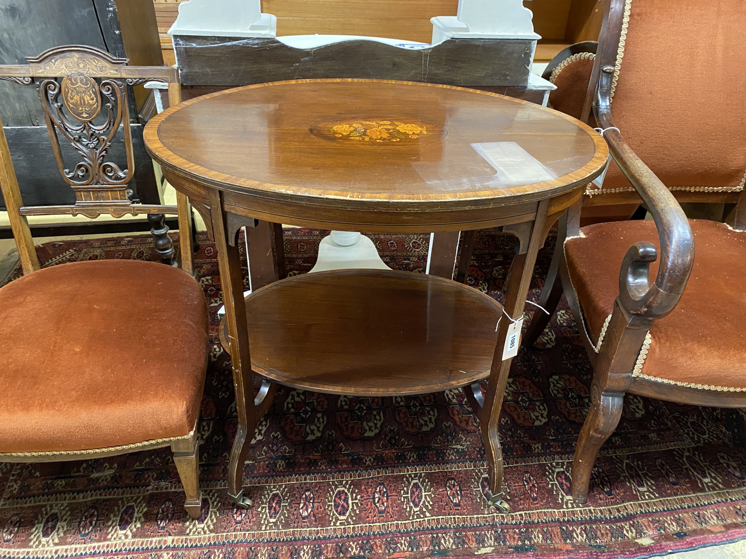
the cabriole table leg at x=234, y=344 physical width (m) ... 0.04
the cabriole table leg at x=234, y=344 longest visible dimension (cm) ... 63
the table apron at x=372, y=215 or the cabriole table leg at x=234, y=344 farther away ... cabriole table leg
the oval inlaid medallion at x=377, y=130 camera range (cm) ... 123
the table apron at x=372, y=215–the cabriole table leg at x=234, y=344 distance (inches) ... 17
